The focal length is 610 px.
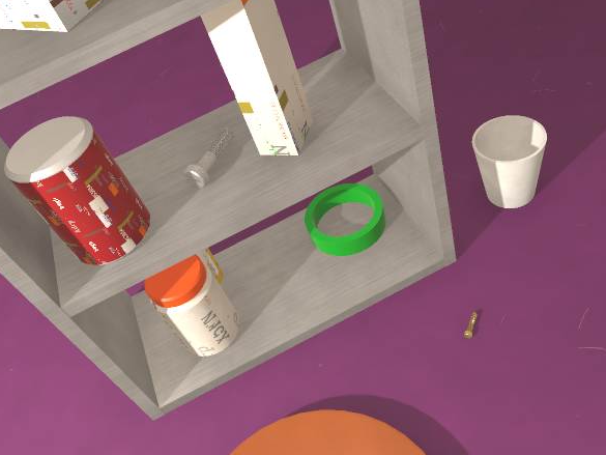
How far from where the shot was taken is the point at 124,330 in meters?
0.659

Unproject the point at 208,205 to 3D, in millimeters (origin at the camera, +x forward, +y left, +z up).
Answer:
(540, 84, 19)

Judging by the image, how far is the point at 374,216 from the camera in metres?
0.704

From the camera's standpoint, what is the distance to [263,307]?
69.1 centimetres

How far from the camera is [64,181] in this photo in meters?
0.455

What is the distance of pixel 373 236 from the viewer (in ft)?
2.302

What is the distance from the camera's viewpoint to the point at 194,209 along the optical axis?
0.542 meters

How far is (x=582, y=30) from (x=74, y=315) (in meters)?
0.790

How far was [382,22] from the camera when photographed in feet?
1.648

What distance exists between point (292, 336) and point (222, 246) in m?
0.191

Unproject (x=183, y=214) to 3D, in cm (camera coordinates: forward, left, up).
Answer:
(54.2, 10.6, 1.2)

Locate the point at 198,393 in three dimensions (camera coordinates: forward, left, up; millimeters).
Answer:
(650, 112, -177)

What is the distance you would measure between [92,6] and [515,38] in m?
0.695

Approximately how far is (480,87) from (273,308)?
0.442 metres

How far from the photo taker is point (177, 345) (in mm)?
688

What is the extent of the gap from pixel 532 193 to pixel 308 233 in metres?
0.266

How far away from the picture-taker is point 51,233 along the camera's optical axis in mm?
575

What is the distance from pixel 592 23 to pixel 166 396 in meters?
0.780
